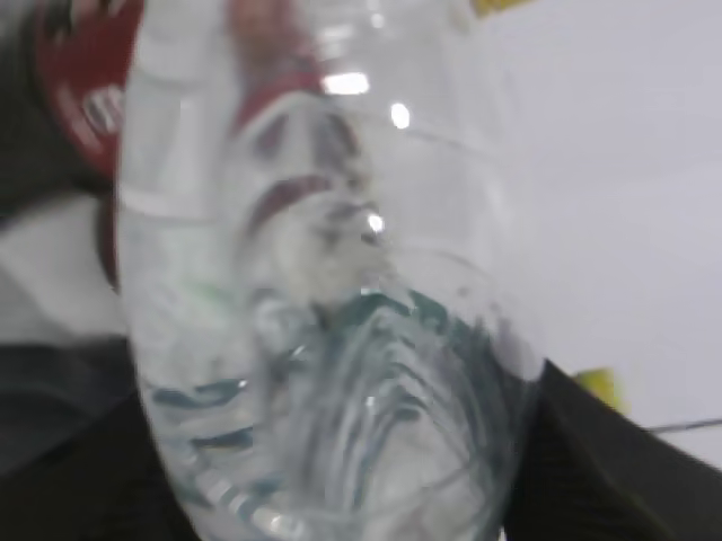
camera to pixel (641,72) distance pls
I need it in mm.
325 mm
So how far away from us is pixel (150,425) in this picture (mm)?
80 mm
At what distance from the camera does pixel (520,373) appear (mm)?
96 mm
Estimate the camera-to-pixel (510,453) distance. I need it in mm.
100 mm
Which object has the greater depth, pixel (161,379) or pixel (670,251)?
pixel (670,251)
